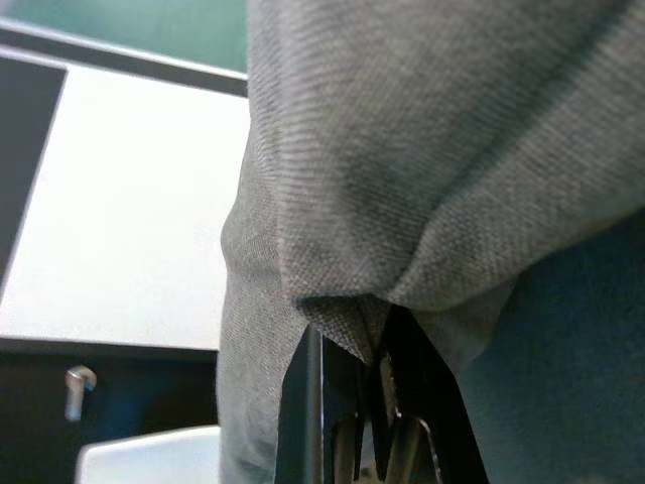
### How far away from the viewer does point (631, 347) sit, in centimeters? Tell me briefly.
The camera sees point (631, 347) at a depth of 12 centimeters.

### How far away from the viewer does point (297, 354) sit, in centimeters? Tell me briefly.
The camera sees point (297, 354) at a depth of 7 centimeters.

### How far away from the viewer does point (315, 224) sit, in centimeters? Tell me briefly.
The camera sees point (315, 224) at a depth of 6 centimeters.

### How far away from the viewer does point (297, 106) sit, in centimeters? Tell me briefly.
The camera sees point (297, 106) at a depth of 6 centimeters.

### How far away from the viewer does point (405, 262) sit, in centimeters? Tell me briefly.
The camera sees point (405, 262) at a depth of 6 centimeters.

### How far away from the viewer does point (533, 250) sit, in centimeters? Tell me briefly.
The camera sees point (533, 250) at a depth of 6 centimeters.

